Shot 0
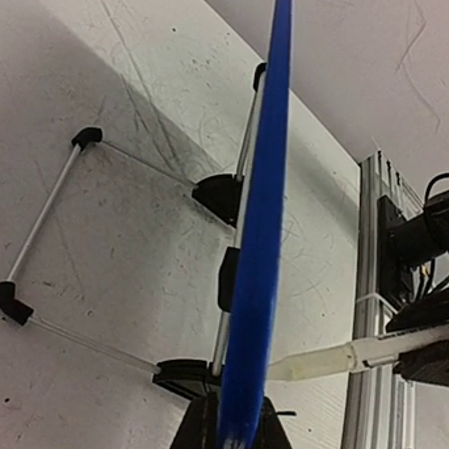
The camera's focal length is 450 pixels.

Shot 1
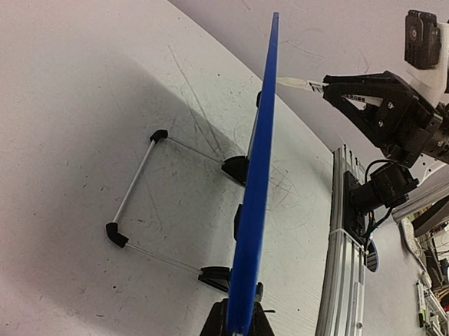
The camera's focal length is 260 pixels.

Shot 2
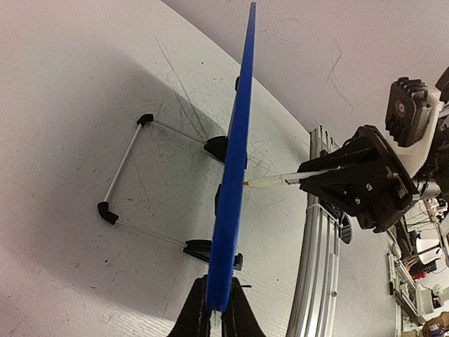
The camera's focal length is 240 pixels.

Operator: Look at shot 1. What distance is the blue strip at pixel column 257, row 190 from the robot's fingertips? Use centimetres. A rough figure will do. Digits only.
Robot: 5
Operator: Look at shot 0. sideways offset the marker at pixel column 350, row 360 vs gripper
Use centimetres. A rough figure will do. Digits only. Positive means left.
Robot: -3
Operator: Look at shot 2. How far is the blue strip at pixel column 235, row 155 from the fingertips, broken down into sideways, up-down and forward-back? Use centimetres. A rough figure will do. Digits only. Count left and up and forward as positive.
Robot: 0, 6, 0
